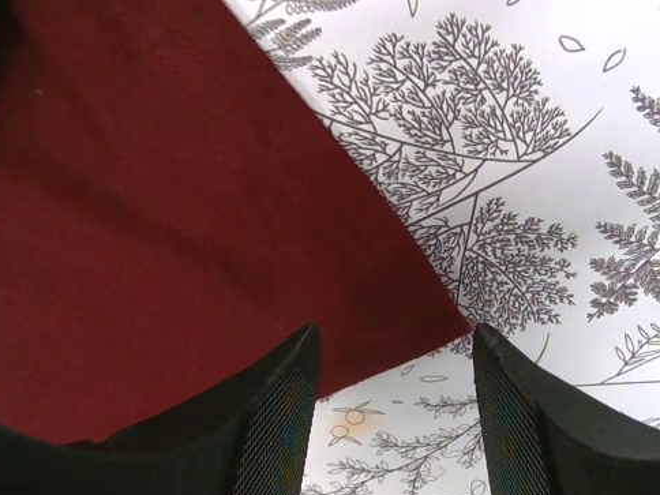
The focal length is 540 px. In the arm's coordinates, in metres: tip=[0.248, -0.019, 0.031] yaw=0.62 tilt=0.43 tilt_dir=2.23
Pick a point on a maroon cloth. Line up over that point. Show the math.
Maroon cloth: at (164, 213)
Where the gripper would land: (397, 297)
Offset right in the image ≈ -0.068 m
Offset up in the image ≈ 0.029 m
Image right, in the arm's axes = (cos(yaw), sin(yaw)) = (cos(0.62), sin(0.62)) = (0.814, 0.581)
Image up, in the arm's axes = (-sin(yaw), cos(yaw)) = (-0.581, 0.814)
Move = offset right × image right + offset up × image up = -0.068 × (0.814, 0.581) + 0.029 × (-0.581, 0.814) = (-0.072, -0.016) m
New position = tip + move = (0.248, -0.019) + (-0.072, -0.016) = (0.176, -0.035) m
Length of the move = √((-0.072)² + (-0.016)²) = 0.074 m
Lined up already (within 0.02 m)? 0.074 ≥ 0.02, so no
